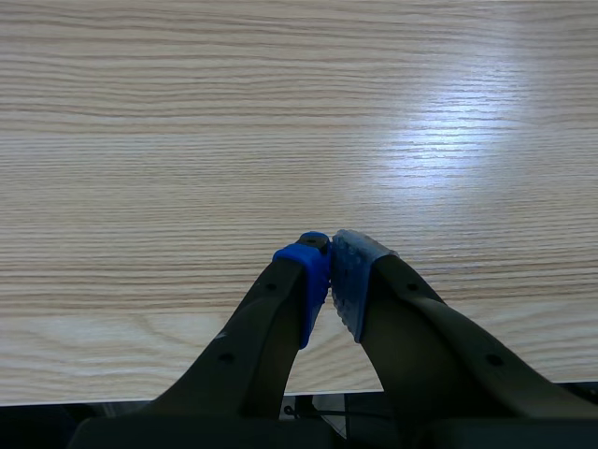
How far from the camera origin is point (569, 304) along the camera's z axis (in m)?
0.164

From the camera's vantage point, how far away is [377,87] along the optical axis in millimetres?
187

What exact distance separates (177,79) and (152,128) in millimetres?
30

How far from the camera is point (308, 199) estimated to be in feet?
0.566

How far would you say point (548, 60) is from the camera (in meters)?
0.194

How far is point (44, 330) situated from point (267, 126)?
135 mm

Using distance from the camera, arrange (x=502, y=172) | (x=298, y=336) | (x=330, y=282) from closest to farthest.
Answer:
(x=298, y=336), (x=330, y=282), (x=502, y=172)

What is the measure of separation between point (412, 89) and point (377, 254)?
12.2cm

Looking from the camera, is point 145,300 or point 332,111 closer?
point 145,300

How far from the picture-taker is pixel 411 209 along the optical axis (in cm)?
17.3

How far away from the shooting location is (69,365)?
153 mm

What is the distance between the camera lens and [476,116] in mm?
185

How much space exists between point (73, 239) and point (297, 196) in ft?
0.340

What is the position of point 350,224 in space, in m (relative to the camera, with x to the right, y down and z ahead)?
(0.022, -0.003, 0.170)

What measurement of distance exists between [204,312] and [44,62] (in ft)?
0.501

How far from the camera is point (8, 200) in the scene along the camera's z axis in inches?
6.61

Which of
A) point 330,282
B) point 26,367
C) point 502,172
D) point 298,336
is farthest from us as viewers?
point 502,172

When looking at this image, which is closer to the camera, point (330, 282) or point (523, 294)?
point (330, 282)

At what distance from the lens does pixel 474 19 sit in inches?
7.84

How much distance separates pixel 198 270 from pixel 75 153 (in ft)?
0.275

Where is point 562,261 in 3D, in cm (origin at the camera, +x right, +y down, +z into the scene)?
(12.1, 1.4, 16.9)

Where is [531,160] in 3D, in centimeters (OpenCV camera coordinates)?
(11.3, -3.5, 18.0)
